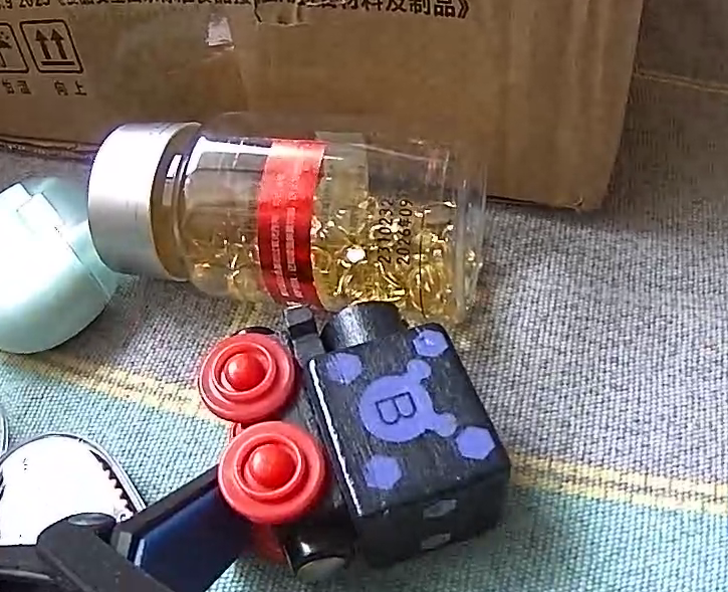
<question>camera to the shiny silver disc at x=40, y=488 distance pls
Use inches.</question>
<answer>Maybe 5.9 in.</answer>
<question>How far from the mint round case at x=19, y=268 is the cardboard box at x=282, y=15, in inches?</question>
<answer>It's about 3.6 in.</answer>
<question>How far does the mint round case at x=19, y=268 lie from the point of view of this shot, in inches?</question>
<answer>It's 7.1 in away.</answer>
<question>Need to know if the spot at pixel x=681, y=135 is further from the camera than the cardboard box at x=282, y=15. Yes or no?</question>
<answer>Yes.</answer>
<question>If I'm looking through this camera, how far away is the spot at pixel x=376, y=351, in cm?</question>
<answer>About 13.9 cm.</answer>
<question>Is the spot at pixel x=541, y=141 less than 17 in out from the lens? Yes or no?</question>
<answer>Yes.</answer>
